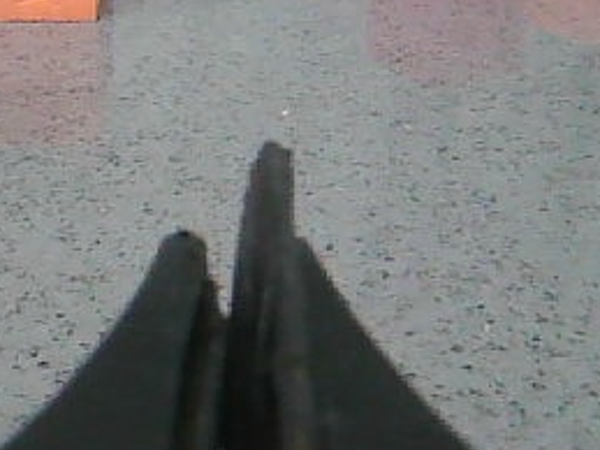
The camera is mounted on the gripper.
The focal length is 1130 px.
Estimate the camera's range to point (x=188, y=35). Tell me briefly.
In this image, the depth of point (x=188, y=35) is roughly 19.0 inches.

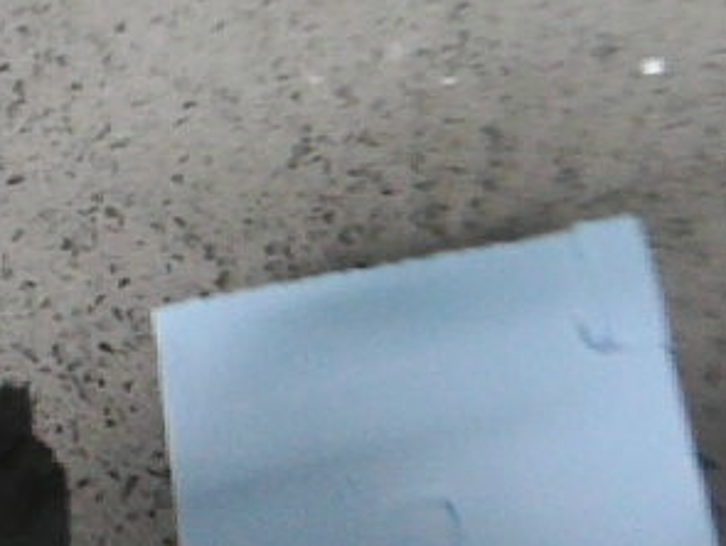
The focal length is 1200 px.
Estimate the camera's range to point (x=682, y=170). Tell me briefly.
In this image, the depth of point (x=682, y=170) is roughly 8.0 inches.

